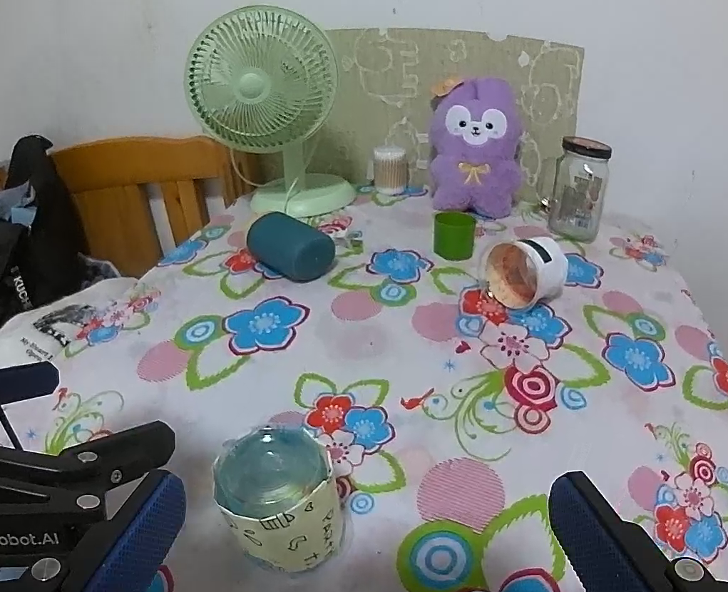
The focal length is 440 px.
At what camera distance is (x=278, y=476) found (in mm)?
200

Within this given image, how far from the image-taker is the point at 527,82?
615mm

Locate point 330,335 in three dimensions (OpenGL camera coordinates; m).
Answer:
(-0.031, -0.037, -0.410)

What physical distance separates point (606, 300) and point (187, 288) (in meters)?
0.49

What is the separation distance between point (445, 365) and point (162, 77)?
809mm

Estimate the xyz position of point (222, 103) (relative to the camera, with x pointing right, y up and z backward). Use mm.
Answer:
(-192, 269, -541)

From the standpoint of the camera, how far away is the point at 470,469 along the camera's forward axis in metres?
0.28

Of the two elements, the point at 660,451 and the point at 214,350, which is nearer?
the point at 660,451

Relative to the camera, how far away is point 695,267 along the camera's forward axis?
26.06 inches

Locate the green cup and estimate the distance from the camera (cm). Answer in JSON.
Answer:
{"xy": [453, 235], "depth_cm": 51.3}

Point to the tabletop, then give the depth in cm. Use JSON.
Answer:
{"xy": [513, 434], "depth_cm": 30.1}

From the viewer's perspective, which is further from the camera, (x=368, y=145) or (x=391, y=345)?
(x=368, y=145)

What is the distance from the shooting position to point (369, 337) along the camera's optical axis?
15.94 inches

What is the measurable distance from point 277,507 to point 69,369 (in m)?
0.33

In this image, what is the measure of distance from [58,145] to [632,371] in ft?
4.20

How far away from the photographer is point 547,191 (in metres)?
0.70

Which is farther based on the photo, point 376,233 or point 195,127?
point 195,127

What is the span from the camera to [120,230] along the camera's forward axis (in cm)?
95.6

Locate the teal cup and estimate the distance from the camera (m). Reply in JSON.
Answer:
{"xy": [291, 246], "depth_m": 0.475}

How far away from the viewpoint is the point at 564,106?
2.025 ft
